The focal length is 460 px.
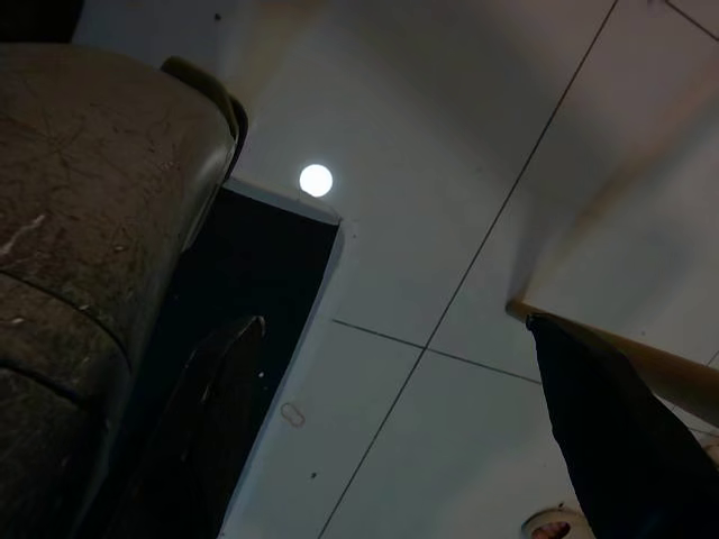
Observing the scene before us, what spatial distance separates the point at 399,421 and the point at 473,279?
243 millimetres

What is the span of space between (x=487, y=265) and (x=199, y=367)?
1.840 feet

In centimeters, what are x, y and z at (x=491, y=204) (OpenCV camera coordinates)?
(16.6, -7.3, 57.7)

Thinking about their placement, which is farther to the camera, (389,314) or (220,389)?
(389,314)

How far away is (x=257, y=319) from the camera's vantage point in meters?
0.103

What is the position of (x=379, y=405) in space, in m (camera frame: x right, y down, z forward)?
(0.027, 0.211, 0.665)

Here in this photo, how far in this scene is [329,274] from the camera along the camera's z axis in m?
0.582

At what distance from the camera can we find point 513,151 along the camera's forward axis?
55.5 cm

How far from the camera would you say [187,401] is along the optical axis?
7.3 centimetres

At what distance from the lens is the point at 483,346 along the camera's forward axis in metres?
0.651

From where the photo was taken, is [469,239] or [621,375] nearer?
[621,375]

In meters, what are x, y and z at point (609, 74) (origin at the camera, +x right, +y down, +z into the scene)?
(0.290, -0.219, 0.529)

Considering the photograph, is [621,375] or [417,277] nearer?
[621,375]

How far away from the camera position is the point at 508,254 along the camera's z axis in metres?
0.602

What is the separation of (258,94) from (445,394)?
479 millimetres

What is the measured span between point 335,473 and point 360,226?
1.287 ft

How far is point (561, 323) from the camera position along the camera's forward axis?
0.098 metres

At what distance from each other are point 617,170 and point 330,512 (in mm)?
652

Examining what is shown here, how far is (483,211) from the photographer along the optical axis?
0.579 m

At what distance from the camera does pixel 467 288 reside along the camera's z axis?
61.5cm

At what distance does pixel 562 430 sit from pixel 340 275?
0.495m
